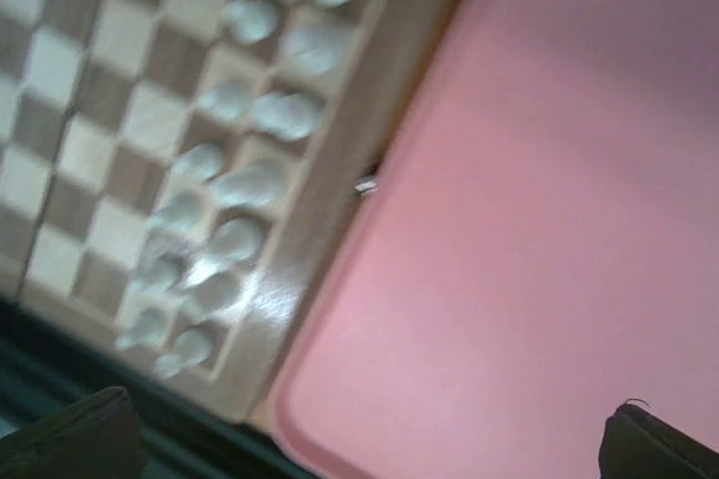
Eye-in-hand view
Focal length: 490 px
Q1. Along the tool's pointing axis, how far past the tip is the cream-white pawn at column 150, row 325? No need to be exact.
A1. Approximately 5 in.

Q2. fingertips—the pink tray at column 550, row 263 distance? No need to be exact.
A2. Roughly 7 in.

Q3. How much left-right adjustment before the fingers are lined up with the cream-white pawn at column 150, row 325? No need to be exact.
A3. Estimate: 5 in left.

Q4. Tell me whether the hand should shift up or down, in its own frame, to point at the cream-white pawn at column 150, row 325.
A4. Shift down.

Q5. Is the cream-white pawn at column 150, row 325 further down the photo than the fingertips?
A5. No.

